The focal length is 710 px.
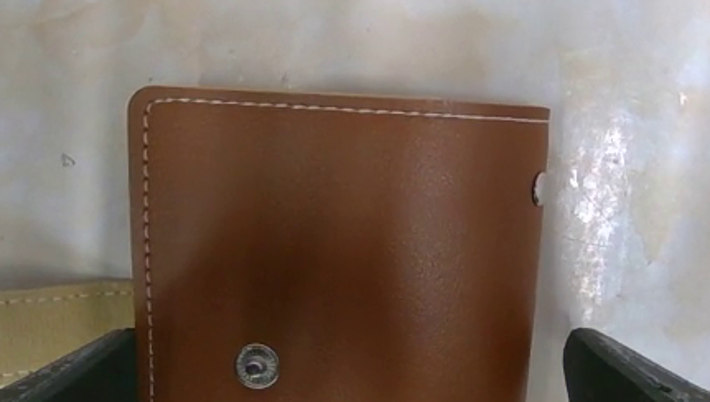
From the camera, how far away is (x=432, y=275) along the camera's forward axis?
13.3 cm

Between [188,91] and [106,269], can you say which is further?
[106,269]

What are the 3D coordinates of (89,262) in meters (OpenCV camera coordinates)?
(-0.057, 0.014, 0.155)

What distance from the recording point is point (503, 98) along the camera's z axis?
5.78 inches

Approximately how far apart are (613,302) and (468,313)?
1.48 inches

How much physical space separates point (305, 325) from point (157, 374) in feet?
0.10

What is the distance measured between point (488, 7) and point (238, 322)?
0.261ft

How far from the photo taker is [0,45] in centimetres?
15.0

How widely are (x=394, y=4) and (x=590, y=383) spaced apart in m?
0.08

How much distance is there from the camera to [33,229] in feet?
0.51

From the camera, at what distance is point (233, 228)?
134 mm

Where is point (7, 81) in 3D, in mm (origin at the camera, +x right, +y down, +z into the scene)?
(-72, -25, 151)

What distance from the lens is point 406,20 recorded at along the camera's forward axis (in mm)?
146

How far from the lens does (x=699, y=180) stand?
0.481ft

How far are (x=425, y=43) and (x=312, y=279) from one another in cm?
5.3

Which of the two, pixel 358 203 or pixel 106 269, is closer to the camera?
pixel 358 203

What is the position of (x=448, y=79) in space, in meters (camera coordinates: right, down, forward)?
(0.019, -0.024, 0.147)

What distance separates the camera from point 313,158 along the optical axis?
0.13 metres

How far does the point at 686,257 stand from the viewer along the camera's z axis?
5.85 inches
